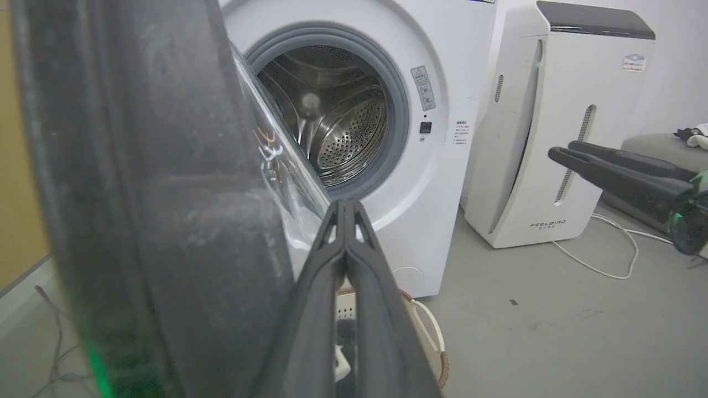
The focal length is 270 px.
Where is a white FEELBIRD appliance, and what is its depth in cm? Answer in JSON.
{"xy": [553, 138], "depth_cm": 74.2}
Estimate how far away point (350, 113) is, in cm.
85.7
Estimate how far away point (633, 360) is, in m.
0.57
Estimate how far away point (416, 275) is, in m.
0.68
